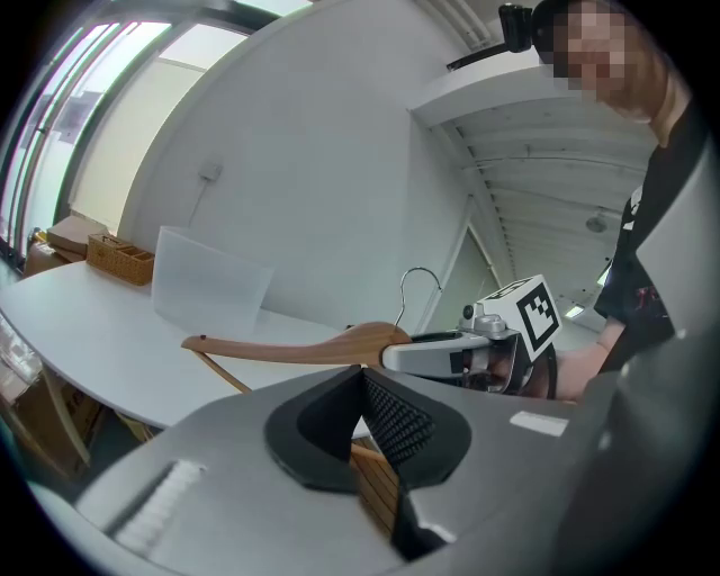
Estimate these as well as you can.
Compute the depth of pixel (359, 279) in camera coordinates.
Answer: 1189 millimetres
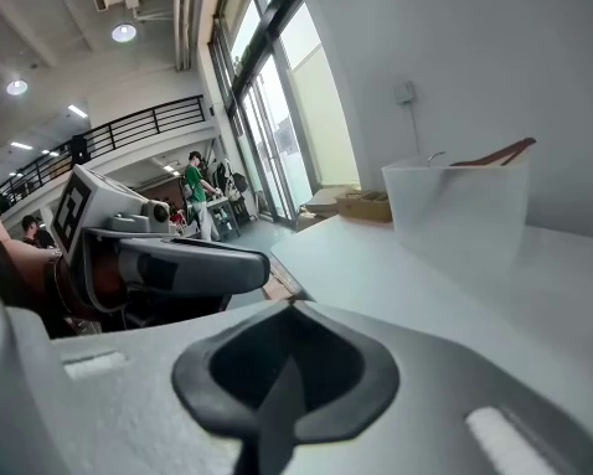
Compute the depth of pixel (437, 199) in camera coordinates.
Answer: 381 millimetres
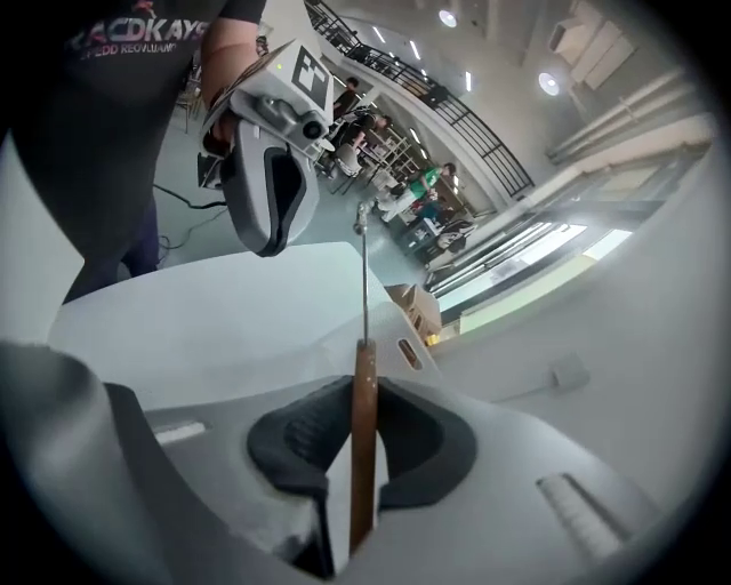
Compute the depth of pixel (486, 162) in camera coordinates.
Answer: 3310 millimetres
